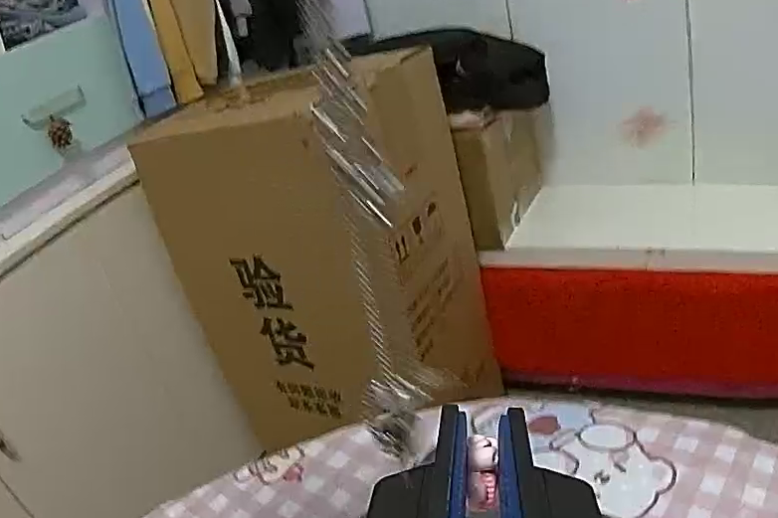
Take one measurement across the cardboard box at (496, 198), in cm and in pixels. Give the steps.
Actual size: about 26.5 cm
Edges: (495, 114), (498, 249)
Apparent size = sqrt((498 - 495)^2 + (249 - 114)^2) = 135 px
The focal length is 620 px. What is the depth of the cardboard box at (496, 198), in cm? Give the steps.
Depth = focal length * actual size / apparent size = 620 * 26.5 / 135 = 121.7 cm
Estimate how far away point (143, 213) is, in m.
0.963
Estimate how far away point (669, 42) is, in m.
1.188
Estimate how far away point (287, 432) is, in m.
1.163
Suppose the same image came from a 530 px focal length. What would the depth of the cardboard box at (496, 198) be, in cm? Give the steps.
Depth = focal length * actual size / apparent size = 530 * 26.5 / 135 = 104.0 cm
